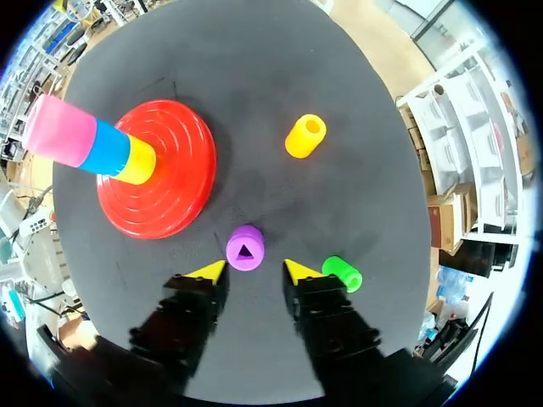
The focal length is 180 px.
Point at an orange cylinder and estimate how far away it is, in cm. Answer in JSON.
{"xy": [305, 136], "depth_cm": 14.8}
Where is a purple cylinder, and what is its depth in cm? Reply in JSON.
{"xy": [243, 247], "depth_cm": 14.6}
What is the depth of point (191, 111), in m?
0.171
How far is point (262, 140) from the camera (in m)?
0.195
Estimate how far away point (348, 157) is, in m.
0.198
